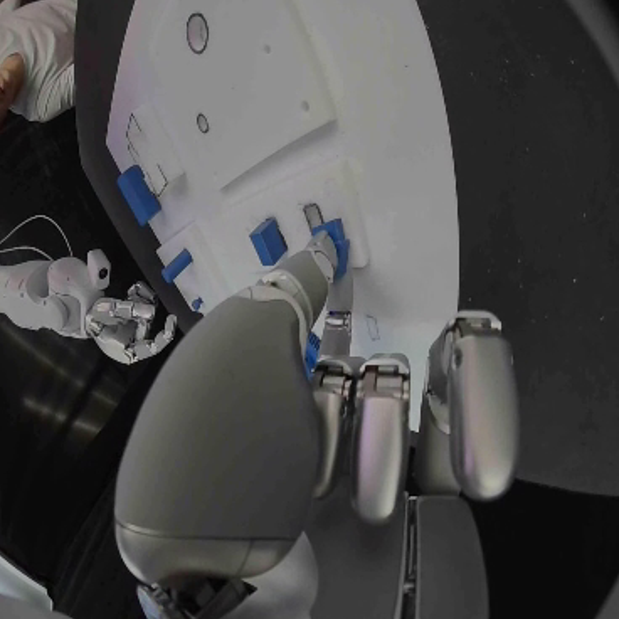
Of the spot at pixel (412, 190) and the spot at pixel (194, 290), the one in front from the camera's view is the spot at pixel (412, 190).
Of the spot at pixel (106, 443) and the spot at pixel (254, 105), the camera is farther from the spot at pixel (106, 443).
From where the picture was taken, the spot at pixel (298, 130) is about 0.11 m away.
